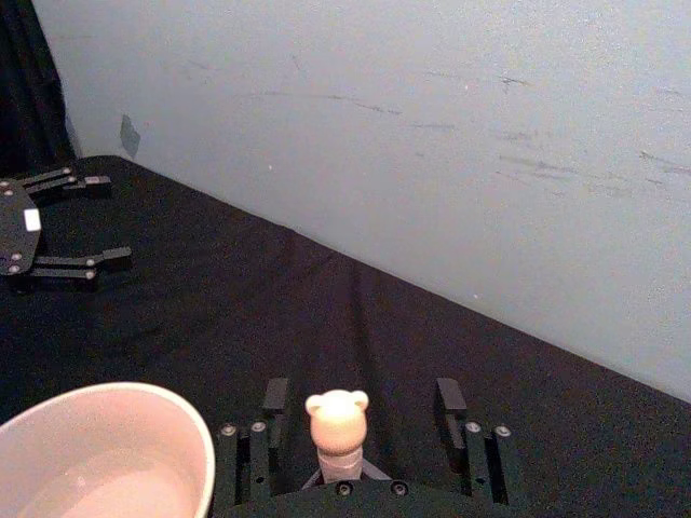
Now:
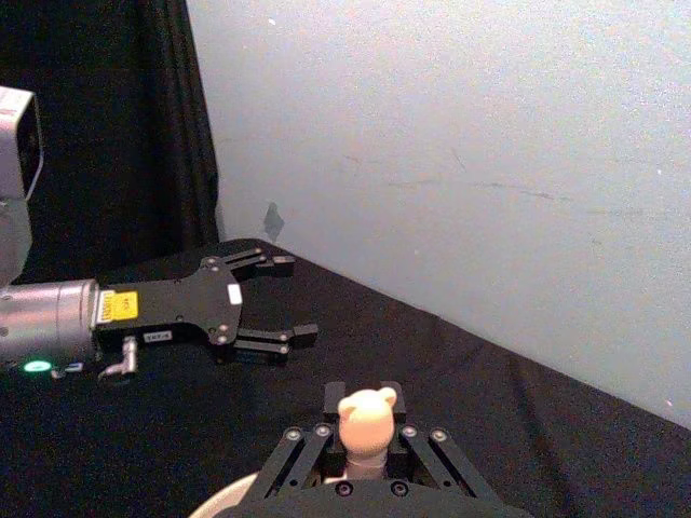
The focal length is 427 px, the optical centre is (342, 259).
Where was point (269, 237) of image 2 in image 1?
[127, 153]
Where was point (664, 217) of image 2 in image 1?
[470, 131]
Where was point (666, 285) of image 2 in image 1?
[472, 194]
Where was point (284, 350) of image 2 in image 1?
[90, 275]
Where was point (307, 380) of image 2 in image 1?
[152, 300]
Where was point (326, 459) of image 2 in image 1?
on the gripper
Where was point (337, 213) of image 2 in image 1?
[192, 126]
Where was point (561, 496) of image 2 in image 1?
[370, 381]
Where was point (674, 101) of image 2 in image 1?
[476, 16]
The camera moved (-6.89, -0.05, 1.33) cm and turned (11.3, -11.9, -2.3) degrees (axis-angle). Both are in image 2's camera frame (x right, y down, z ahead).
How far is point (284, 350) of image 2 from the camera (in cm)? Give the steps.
In image 1: (90, 275)
Lens distortion: small
With the camera's turn undone = (90, 275) rotated by (-11.3, 11.9, 2.3) degrees = (192, 348)
Shift in x = 192 - 284 = -92 px
Pixels from centre = 192 - 342 = -150 px
Depth = (focal length × move right - pixels from centre × move ahead) / shift = (427 × (-6.89) - (-150) × 1.33) / (-92) = (-2942.03 - (-199.5)) / (-92) = -2742.53 / (-92) = 29.8 cm
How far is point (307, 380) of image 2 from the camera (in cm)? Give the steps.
In image 1: (152, 300)
Lens distortion: small
With the camera's turn undone = (152, 300) rotated by (-11.3, 11.9, 2.3) degrees = (243, 376)
Shift in x = 243 - 307 = -64 px
Pixels from centre = 243 - 342 = -99 px
Depth = (focal length × move right - pixels from centre × move ahead) / shift = (427 × (-6.89) - (-99) × 1.33) / (-64) = (-2942.03 - (-131.67)) / (-64) = -2810.36 / (-64) = 43.9 cm
